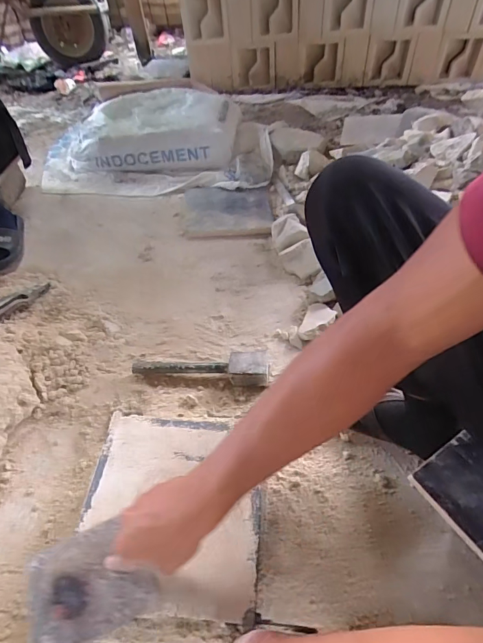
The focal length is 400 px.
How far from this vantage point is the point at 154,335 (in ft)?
2.776

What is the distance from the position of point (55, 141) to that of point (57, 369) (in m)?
1.079

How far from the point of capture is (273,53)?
178.1 centimetres

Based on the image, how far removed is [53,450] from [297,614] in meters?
0.464

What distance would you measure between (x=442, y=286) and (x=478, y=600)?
0.496m

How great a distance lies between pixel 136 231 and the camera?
108.3cm

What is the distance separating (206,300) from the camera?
3.012ft

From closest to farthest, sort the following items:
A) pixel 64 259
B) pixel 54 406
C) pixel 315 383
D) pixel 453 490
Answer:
pixel 315 383, pixel 453 490, pixel 54 406, pixel 64 259

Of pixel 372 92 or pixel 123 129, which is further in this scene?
pixel 372 92

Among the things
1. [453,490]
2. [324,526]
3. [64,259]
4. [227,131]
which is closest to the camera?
[453,490]

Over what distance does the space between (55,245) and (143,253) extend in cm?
24.6

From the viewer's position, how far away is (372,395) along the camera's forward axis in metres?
0.330

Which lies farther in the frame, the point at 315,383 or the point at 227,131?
the point at 227,131

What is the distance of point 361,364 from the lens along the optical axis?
31.1 centimetres

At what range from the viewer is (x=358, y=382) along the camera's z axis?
31.9 centimetres

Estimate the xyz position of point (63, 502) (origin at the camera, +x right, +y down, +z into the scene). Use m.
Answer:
(-0.283, 0.287, 0.628)

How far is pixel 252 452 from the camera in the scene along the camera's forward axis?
34.0 cm

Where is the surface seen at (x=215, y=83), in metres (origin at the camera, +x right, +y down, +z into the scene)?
(-0.117, -1.085, 1.804)

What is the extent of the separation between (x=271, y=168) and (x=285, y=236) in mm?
413

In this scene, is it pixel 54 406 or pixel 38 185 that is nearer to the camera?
pixel 54 406

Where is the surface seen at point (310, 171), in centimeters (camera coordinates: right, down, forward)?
(20.9, -45.6, 119.8)

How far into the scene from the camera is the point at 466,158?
1001mm

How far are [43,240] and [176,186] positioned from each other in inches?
16.72
